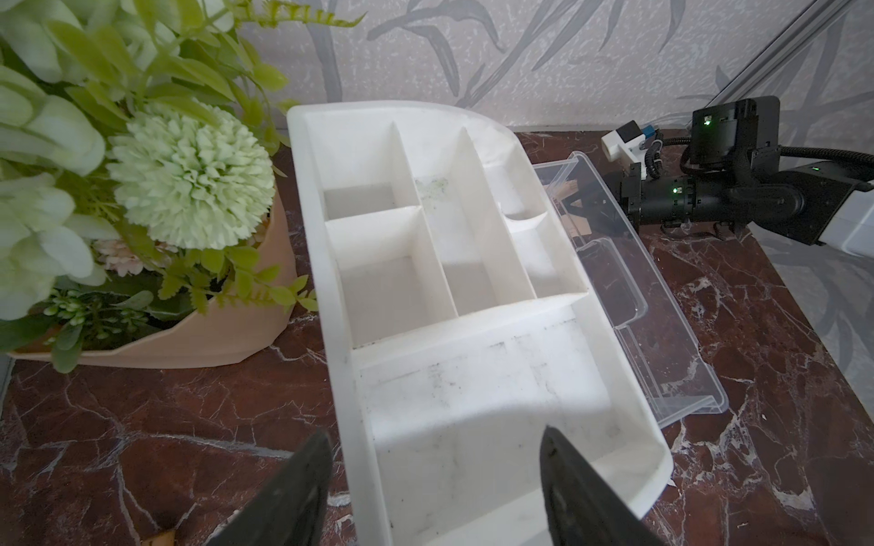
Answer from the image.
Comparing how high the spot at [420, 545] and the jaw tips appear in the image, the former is lower.
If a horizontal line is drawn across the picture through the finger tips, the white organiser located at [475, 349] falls above it.
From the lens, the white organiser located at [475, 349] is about 19.8cm away.
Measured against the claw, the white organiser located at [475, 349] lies right.
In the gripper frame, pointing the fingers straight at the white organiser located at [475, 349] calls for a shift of 2.6cm right and 4.4cm down.
